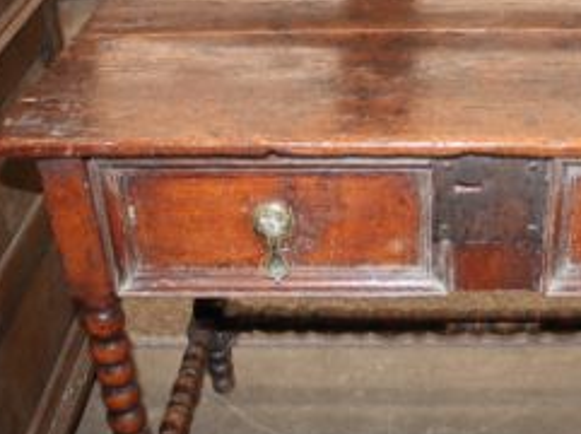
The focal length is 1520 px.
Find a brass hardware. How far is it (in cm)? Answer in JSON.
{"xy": [273, 235], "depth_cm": 140.8}
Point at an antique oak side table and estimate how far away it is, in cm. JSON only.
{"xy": [485, 194], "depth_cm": 142.0}
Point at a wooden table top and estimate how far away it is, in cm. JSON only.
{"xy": [493, 68], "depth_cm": 148.3}
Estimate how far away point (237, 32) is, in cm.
154.8
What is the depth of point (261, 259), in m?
1.449
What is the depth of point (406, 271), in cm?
146.4
